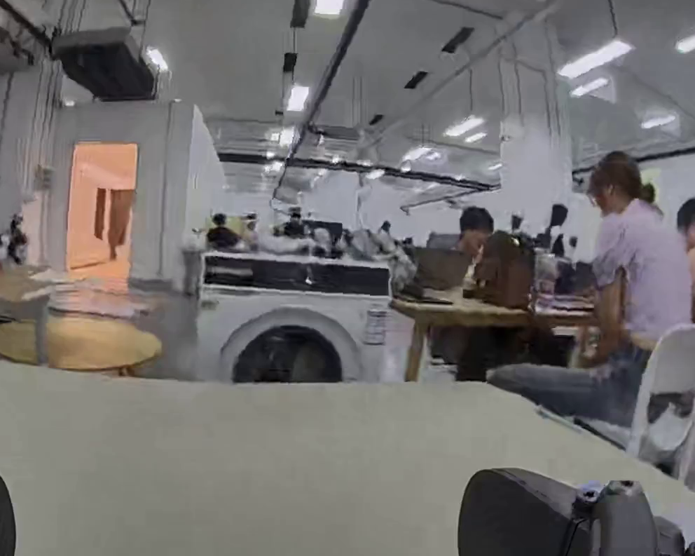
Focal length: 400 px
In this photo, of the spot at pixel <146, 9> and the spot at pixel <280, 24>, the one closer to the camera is the spot at pixel <146, 9>.
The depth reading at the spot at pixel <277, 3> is 18.9 feet.
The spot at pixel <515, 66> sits 19.6 feet from the camera.
